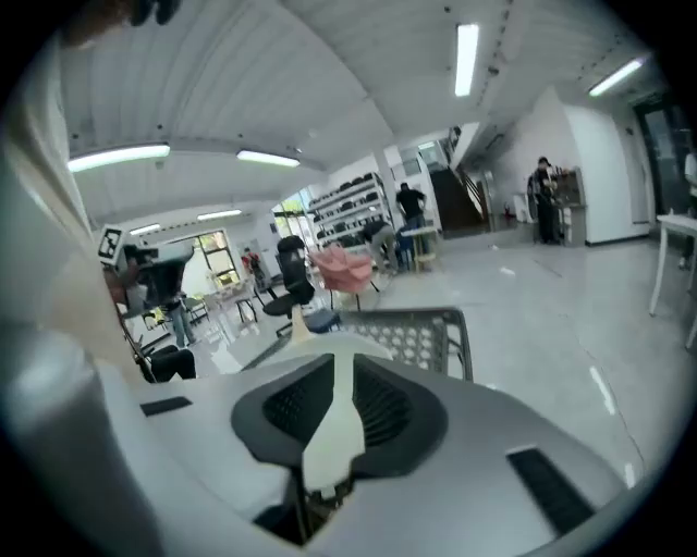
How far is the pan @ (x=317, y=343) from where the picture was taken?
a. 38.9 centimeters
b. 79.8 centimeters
a. 38.9 centimeters
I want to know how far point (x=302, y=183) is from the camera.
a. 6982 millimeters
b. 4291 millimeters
b. 4291 millimeters
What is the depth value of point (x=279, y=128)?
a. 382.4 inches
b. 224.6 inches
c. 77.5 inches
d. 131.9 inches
c. 77.5 inches
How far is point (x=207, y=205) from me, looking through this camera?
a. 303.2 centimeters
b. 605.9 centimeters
a. 303.2 centimeters
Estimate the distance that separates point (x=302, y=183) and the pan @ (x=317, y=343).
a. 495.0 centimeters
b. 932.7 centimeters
a. 495.0 centimeters
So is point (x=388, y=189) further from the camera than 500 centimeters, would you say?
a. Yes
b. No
b. No
